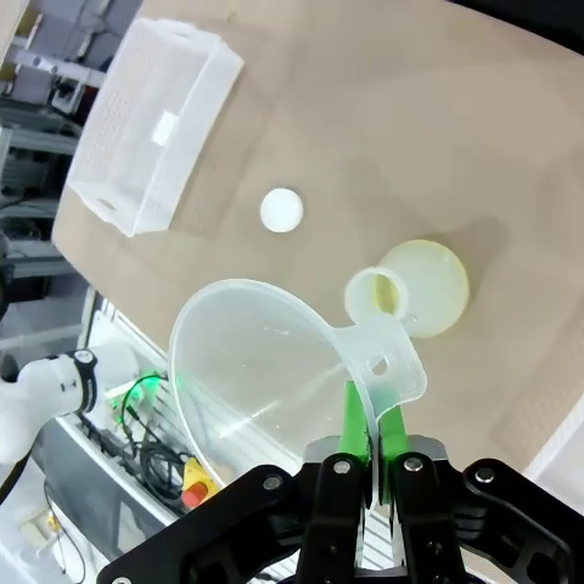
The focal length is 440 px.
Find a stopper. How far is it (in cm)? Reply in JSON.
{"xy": [282, 211], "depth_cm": 52.4}
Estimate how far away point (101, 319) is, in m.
0.852
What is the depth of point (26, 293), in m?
1.948
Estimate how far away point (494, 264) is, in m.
0.450
